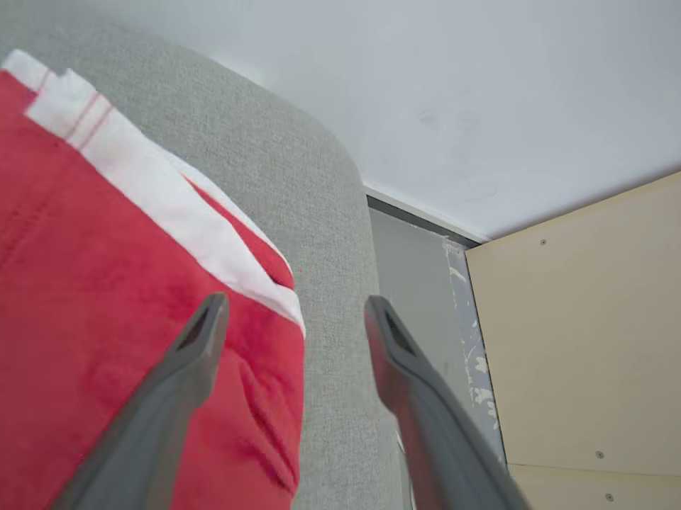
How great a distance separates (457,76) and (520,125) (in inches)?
5.70

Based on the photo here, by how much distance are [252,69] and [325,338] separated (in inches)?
16.32

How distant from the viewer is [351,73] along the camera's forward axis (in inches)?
19.88

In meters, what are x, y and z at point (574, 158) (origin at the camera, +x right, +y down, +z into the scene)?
(0.396, -0.165, 0.634)

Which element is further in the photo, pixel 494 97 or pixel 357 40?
pixel 494 97

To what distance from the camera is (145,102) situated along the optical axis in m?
0.213

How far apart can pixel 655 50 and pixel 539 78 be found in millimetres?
138

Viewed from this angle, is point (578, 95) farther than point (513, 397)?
No

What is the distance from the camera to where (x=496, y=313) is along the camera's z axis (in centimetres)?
78.7

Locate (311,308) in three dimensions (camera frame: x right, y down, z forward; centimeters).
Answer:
(-2.1, 3.9, 24.9)

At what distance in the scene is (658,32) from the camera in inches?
17.63

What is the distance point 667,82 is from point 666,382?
42.6cm

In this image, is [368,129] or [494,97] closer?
[494,97]

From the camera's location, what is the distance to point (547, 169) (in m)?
0.656

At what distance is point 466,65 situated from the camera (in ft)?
1.600

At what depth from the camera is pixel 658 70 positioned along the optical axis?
496mm

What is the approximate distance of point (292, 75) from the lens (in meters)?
0.496

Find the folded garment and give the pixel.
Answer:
(23, 283)
